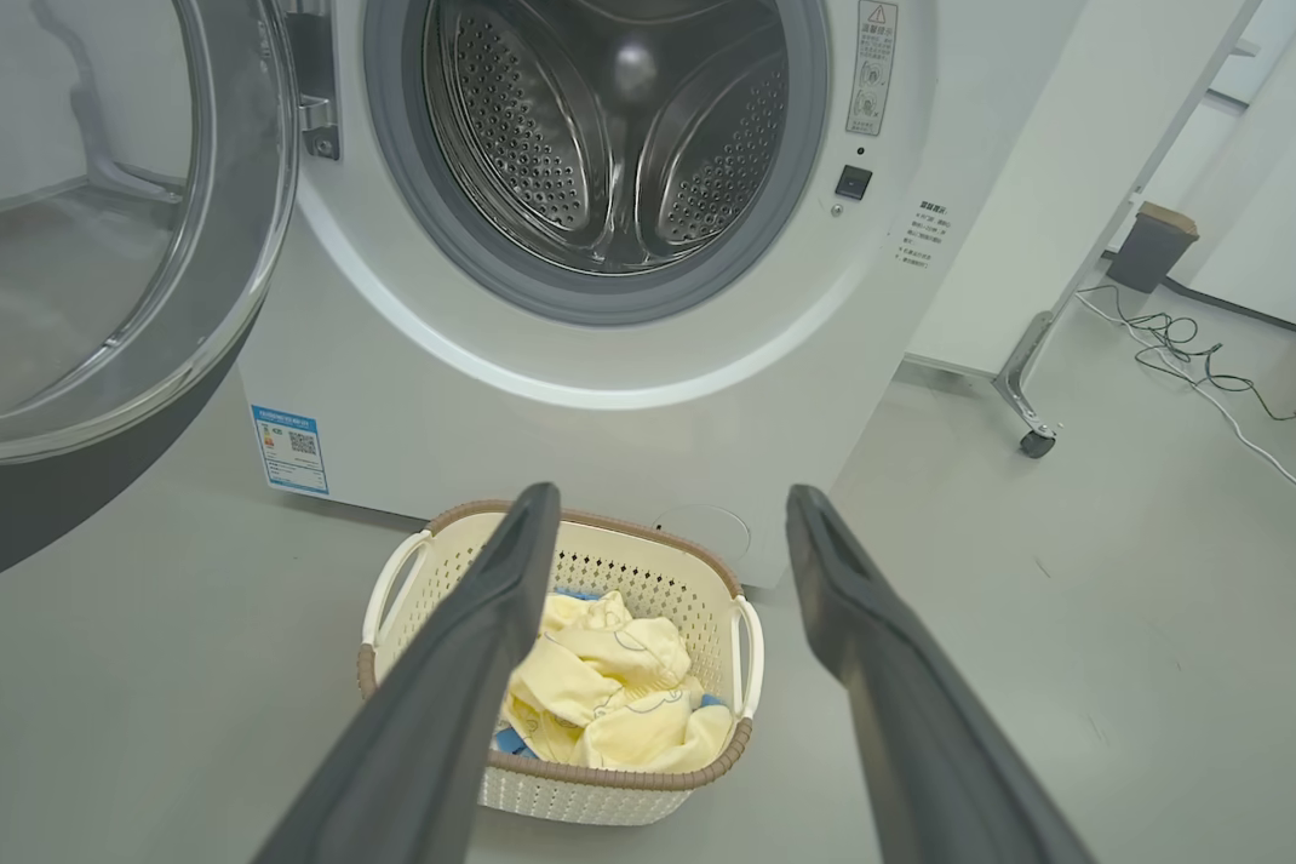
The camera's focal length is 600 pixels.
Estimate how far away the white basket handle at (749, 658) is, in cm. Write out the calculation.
Actual span ≈ 8.8 cm
Edges: (749, 602), (751, 717)
Span in pixels = √((751 - 749)² + (717 - 602)²) = 115 px
Distance = focal length × actual span / span in pixels = 600 × 8.8 / 115 = 45.9 cm
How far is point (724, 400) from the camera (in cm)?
53.2
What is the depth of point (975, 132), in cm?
39.6
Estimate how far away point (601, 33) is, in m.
0.640
